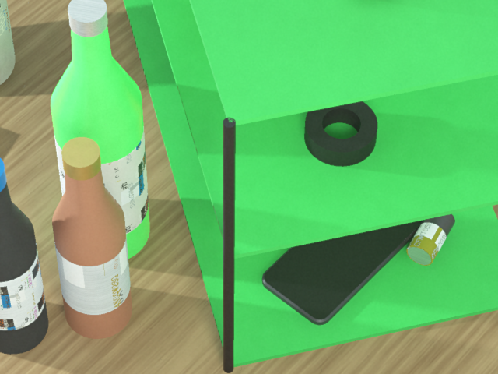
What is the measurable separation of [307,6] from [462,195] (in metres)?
0.220

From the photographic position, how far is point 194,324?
1.502m

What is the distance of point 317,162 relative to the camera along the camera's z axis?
1.391 metres

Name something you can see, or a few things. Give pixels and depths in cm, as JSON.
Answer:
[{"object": "bottle", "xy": [104, 116], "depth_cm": 138.1}]

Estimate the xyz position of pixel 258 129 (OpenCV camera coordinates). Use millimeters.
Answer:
(8, -48, 1411)

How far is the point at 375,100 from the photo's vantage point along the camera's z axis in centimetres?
143.1

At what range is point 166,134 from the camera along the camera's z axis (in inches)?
63.85

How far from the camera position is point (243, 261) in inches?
60.49

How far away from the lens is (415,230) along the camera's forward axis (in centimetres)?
155.0

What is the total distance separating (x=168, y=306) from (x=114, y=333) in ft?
0.181

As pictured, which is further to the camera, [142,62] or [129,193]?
[142,62]

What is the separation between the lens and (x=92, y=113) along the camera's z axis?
4.521 ft

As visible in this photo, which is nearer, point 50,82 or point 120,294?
point 120,294

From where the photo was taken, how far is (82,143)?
1329 mm

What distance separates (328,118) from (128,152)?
0.170 meters

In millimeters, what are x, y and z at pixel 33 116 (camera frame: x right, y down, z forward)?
(-208, -68, 1639)

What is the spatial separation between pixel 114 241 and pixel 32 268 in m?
0.074
